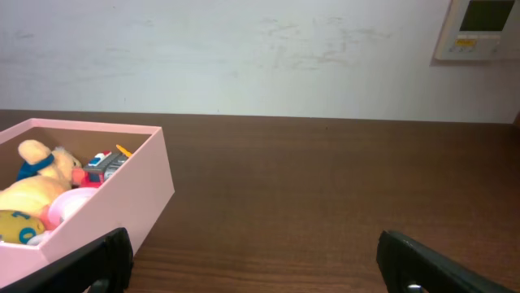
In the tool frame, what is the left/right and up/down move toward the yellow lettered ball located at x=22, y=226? 22.2 cm left, then 10.0 cm down
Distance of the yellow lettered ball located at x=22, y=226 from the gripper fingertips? 27.0 cm
